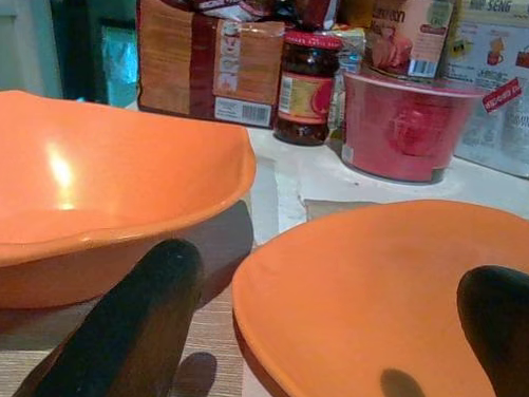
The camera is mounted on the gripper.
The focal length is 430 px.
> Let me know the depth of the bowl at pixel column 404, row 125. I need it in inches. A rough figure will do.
Roughly 14 in from the viewpoint.
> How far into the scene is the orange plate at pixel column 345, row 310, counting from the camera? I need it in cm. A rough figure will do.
Roughly 19 cm.
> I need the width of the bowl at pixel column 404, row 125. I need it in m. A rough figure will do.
About 0.10 m across.
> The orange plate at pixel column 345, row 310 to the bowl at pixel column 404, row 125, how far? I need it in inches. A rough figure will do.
Around 9 in.
